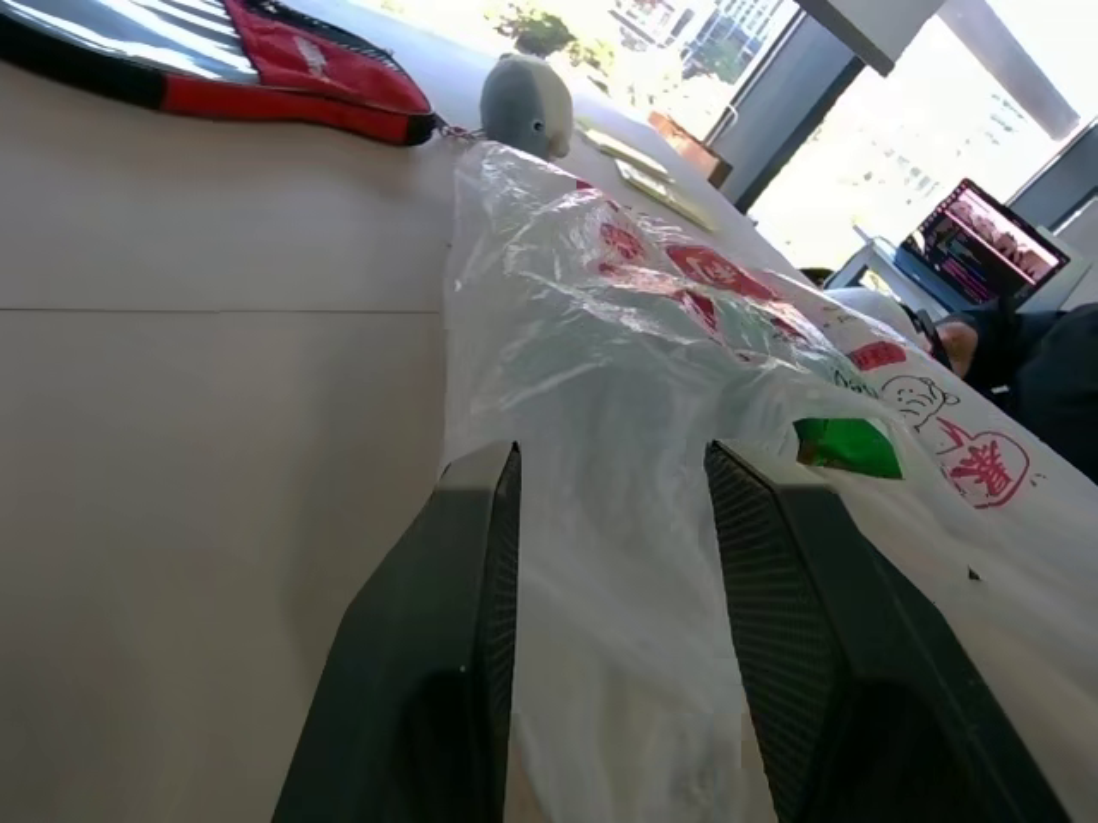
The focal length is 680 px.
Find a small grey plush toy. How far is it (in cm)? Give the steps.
Position in the image: (524, 98)
Endpoints: (483, 89), (572, 119)
Apparent size = √((572 - 483)² + (119 - 89)²) = 94 px
Real size ≈ 7.2 cm
Distance from the camera = focal length · real size / apparent size = 680 · 7.2 / 94 = 52.1 cm
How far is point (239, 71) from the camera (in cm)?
34.4
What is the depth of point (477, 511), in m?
0.07
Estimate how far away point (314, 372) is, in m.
0.24
